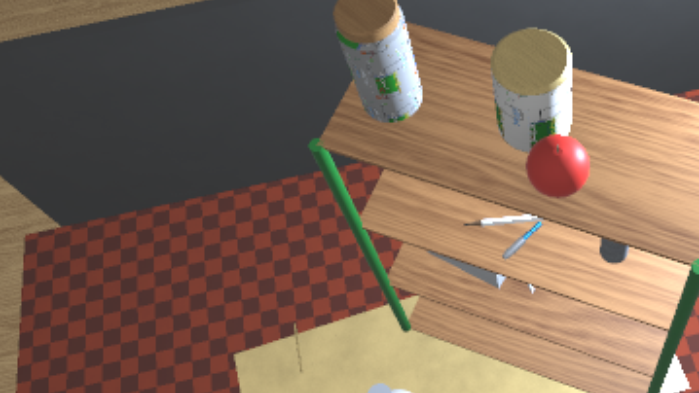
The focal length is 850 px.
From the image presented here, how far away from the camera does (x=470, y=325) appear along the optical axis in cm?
135.2

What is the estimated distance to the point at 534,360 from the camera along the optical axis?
130.2 cm

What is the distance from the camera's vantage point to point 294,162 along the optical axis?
5.520 ft

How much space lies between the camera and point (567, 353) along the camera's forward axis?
4.251 feet

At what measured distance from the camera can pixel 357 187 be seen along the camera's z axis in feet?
4.993

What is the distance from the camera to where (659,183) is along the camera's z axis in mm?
783

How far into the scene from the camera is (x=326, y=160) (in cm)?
90.1

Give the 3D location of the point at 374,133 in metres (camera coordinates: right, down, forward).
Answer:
(0.027, -0.065, 0.878)

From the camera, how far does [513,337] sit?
52.25 inches

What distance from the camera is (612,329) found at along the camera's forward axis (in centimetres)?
110.7

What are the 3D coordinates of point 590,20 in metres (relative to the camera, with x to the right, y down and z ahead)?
(0.406, -0.300, 1.400)

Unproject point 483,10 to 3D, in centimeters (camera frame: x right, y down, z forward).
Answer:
(21.4, -29.9, 135.3)
